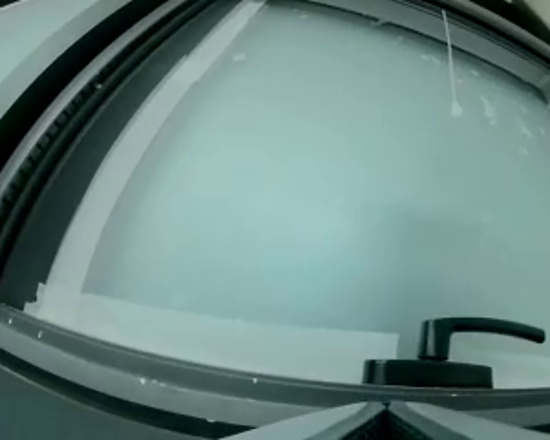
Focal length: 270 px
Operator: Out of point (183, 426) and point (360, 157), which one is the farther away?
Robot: Point (360, 157).
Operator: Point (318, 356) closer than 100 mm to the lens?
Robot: No.
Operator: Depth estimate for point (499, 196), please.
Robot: 306 mm.
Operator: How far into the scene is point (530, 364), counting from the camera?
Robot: 184 mm.
